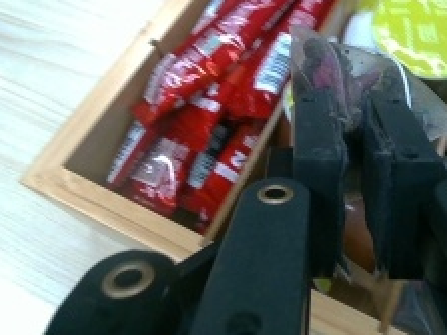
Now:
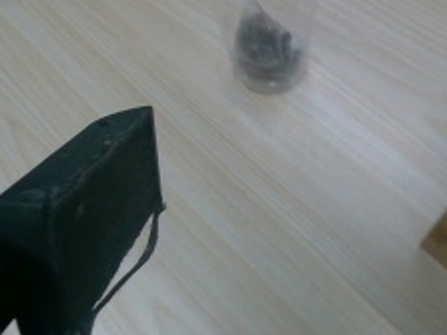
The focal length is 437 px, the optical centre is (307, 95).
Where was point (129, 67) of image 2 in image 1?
out of view
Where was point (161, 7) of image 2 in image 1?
out of view
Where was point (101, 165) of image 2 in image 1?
on the gripper
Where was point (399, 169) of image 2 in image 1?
hidden
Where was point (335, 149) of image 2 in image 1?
[6, 158]
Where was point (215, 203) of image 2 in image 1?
out of view
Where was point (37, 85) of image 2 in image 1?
out of view
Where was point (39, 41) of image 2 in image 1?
out of view
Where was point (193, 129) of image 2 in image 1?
out of view
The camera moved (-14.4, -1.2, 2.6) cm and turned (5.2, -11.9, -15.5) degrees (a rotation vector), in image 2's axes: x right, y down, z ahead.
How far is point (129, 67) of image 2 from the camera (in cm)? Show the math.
In image 1: out of view, so can't triangulate
Estimated depth ≈ 28.8 cm
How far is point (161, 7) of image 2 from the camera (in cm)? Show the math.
In image 1: out of view, so can't triangulate
Estimated depth ≈ 32.1 cm
